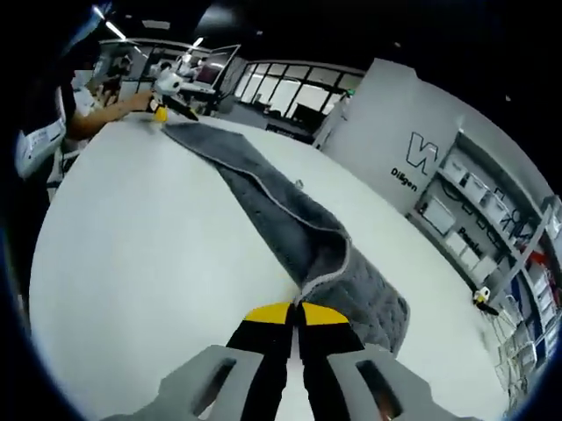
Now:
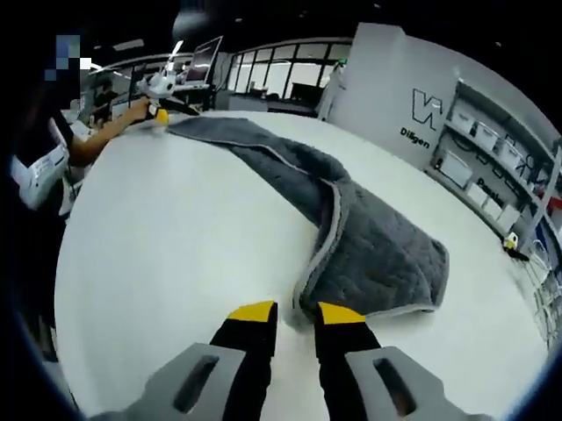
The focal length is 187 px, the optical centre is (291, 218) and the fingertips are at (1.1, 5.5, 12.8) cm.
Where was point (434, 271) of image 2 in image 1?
[392, 329]
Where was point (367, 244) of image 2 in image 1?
[342, 289]
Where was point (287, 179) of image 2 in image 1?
[268, 216]
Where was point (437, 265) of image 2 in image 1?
[398, 323]
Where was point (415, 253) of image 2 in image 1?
[379, 308]
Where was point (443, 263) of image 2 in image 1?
[404, 321]
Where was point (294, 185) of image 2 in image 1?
[274, 224]
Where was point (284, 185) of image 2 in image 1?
[263, 222]
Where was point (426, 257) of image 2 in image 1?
[389, 313]
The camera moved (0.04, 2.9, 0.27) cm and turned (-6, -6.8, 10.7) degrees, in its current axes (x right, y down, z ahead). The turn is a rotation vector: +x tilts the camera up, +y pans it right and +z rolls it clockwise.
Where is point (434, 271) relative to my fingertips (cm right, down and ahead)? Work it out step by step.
In image 1: (392, 329)
Lens distortion: too large to triangulate
Depth by eye ≈ 17.1 cm
Right of the camera ≈ 17.4 cm
Down from the camera ≈ 6.4 cm
Offset = (right, down, depth) - fingertips = (17.4, 6.4, 17.1) - (1.1, 5.5, 12.8) = (16.3, 0.9, 4.3) cm
If I closed now, would that point be between the fingertips? no
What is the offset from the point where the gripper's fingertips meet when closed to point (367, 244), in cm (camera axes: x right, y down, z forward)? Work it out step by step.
In image 1: (342, 289)
Lens distortion: too large to triangulate
Depth by eye ≈ 19.3 cm
Right of the camera ≈ 8.5 cm
Down from the camera ≈ 2.8 cm
Offset = (right, down, depth) - fingertips = (8.5, 2.8, 19.3) - (1.1, 5.5, 12.8) = (7.4, -2.7, 6.5) cm
If I closed now, would that point be between the fingertips? no
